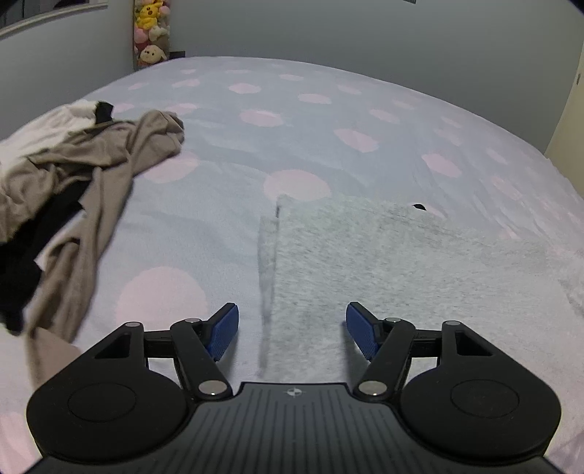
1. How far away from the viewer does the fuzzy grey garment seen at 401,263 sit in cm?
Roughly 21.6cm.
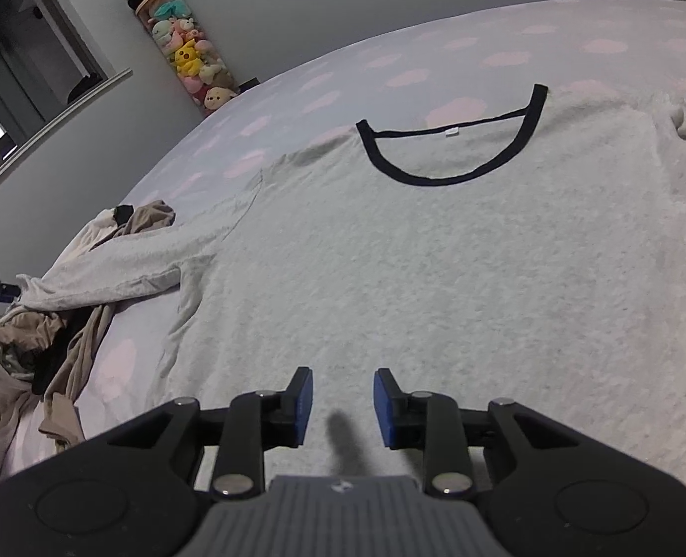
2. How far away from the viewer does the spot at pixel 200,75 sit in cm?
Roughly 171.8cm.
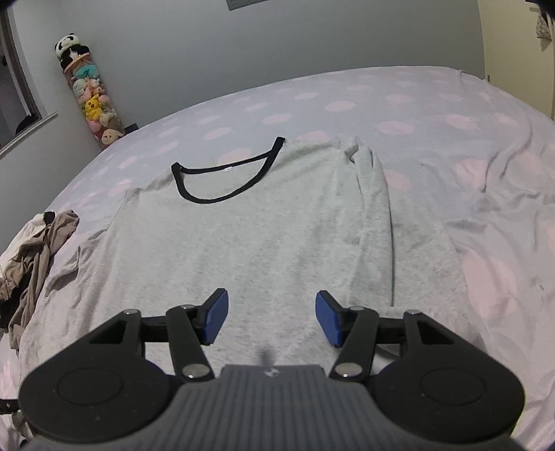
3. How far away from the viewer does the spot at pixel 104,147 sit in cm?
Roughly 175.9cm.
